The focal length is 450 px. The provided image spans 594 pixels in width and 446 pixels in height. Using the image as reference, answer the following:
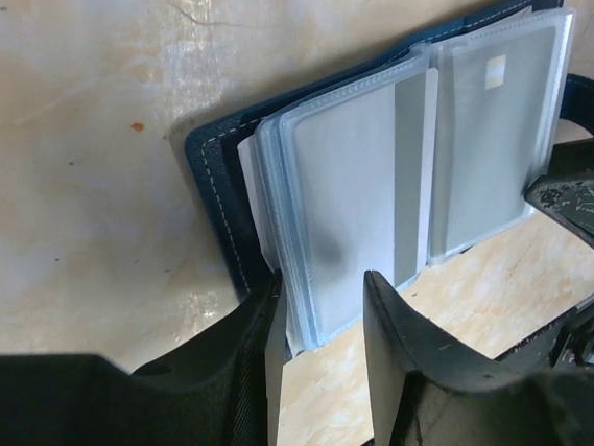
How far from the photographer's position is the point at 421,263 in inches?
7.20

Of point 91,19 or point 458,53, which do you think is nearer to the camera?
point 91,19

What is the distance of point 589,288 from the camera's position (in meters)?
0.403

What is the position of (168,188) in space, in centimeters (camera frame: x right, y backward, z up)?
(-3.3, -11.9, 0.9)

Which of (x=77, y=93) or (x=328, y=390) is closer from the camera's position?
(x=77, y=93)

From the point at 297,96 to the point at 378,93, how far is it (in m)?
0.025

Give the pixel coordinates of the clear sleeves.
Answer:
[345,182]

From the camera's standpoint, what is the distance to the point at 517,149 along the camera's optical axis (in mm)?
181

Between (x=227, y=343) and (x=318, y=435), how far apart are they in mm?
166

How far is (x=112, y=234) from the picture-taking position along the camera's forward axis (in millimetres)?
116

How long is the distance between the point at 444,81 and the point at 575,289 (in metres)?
0.326

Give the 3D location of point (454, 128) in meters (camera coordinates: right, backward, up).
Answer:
(0.056, -0.157, 0.033)

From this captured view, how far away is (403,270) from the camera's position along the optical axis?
178 millimetres

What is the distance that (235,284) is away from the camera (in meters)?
0.145

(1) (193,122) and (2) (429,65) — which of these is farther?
(2) (429,65)

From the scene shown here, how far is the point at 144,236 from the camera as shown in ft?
0.399

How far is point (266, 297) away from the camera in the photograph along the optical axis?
11.8cm

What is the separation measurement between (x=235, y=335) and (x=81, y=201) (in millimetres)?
50
